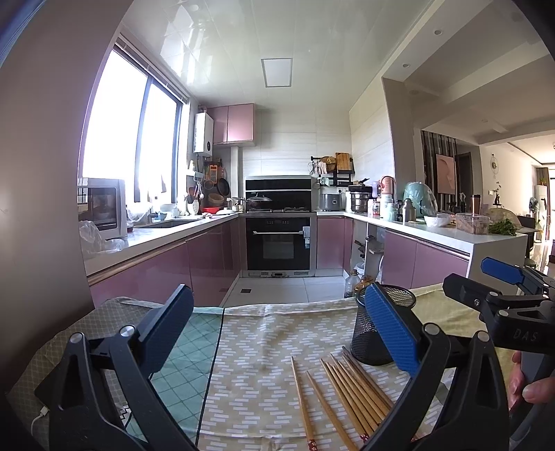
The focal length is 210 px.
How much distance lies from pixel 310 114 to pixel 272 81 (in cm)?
98.9

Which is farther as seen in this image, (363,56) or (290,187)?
(290,187)

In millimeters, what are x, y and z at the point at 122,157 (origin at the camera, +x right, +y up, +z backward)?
(-1212, 519, -1270)

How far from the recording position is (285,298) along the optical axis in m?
1.991

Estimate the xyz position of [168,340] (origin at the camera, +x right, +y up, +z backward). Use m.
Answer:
(-0.051, -0.053, -0.078)

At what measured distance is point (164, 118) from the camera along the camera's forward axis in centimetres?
186.5

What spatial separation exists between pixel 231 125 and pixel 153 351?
296.1 cm

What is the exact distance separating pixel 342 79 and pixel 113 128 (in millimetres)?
2264

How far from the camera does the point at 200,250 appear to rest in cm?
130.4

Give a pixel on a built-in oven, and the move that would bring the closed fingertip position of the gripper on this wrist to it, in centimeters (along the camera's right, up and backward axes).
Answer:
[278, 243], offset (-1.1, -18.4, -237.0)

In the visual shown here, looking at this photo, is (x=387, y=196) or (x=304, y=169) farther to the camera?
(x=304, y=169)

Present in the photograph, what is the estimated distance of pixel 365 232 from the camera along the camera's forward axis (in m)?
1.869

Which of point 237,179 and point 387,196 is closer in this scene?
point 387,196

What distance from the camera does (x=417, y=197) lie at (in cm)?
148.7

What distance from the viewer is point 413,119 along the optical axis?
2682 millimetres

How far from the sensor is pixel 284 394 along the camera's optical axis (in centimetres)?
19.8

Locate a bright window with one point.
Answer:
(128, 135)

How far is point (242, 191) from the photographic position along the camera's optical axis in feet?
9.598

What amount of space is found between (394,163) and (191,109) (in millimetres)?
2348
